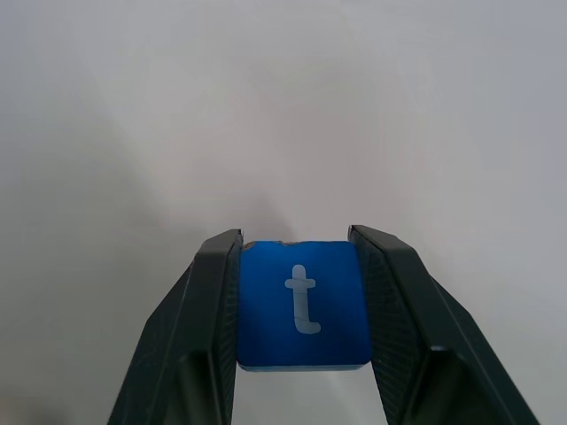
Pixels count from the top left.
Operator: Could you estimate how far the point at (x=140, y=189) is from the camera? No need to be exact.
Robot: 15 centimeters
Operator: Depth of the point at (x=189, y=294) from the viewer? No need to be exact.
Robot: 7 centimeters
Operator: Tell me how far into the scene the point at (x=165, y=319) sits, measured from the camera. No need to be exact.
Robot: 6 centimeters
Operator: Taking depth into account, what's the distance between the point at (x=165, y=319) and the point at (x=140, y=189)? No need to be exact.
Robot: 10 centimeters
Operator: Need to know if the point at (x=241, y=264) is further from the camera than the point at (x=192, y=305). Yes or no?
Robot: yes
Operator: I want to know how far the point at (x=231, y=407) is from the camera. No need to be exact.
Robot: 8 centimeters
Operator: How far does the point at (x=244, y=351) lie from the point of view of this shot? No need to be exact.
Robot: 8 centimeters
